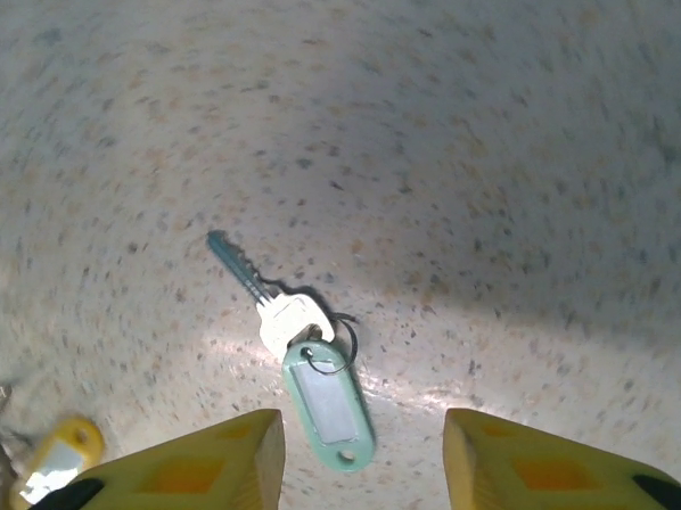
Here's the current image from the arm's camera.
How far in front of the tool tip does the silver key seen at x=288, y=315 sit along the gripper's axis, ignoring sideways offset? A rough figure will do. Reply in plain English. -> 55 mm.
Compute the distance along the gripper's forward axis from the finger tips to the teal-headed key seen at x=328, y=401. A rough figure will do. Reply in plain English. -> 43 mm.
Which way is the teal-headed key seen at x=328, y=401 from the fingertips, left or right, and how far? A rough figure will do. Reply in plain English. -> Roughly 11 mm left for the teal-headed key seen at x=328, y=401.
